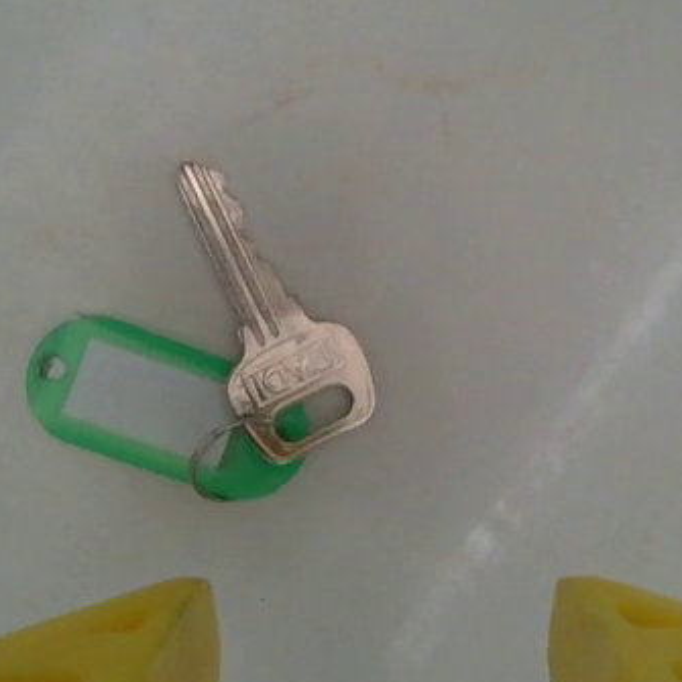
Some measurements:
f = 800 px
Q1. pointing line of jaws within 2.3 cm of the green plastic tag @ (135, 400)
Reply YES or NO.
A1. NO.

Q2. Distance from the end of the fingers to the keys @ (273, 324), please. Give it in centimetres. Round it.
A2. 6 cm.

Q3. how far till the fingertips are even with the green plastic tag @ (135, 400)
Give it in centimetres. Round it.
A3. 5 cm.

